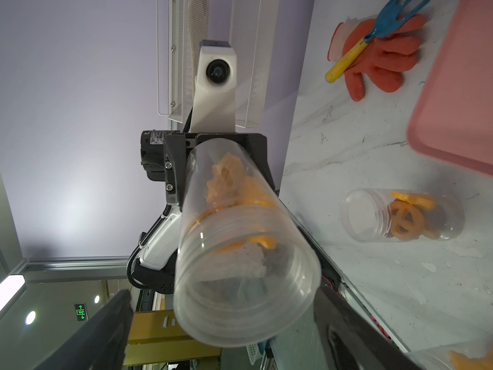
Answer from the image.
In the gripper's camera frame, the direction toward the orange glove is up.
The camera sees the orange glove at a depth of 35.9 cm.
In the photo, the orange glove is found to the right of the gripper.
